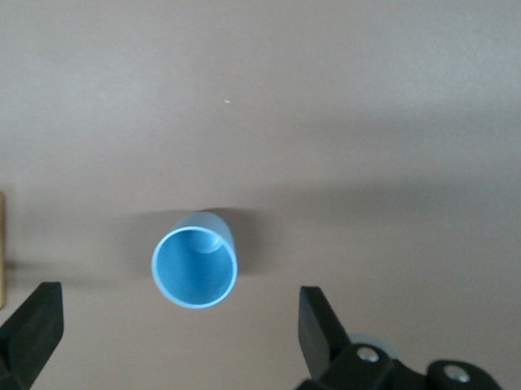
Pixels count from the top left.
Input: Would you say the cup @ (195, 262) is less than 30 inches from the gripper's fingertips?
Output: yes
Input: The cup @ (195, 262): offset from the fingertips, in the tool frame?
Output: left: 0.1 inches, then down: 3.4 inches, then forward: 11.4 inches
